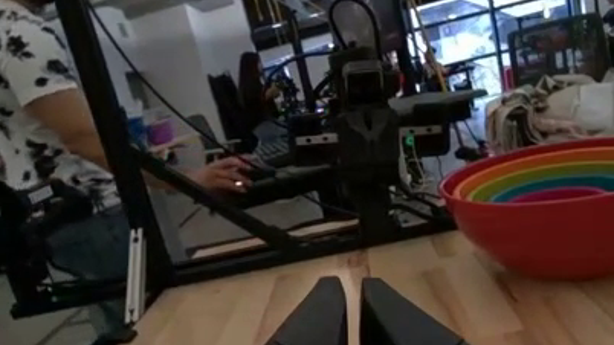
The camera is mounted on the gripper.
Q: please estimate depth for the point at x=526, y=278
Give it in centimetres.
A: 52.3 centimetres
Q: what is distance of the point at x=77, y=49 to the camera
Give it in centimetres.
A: 71.6 centimetres
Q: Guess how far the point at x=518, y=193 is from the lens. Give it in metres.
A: 0.617 metres
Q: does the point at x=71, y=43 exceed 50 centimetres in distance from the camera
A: yes
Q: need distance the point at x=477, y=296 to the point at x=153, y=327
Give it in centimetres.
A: 40.7 centimetres
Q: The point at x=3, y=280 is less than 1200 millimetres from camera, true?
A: yes
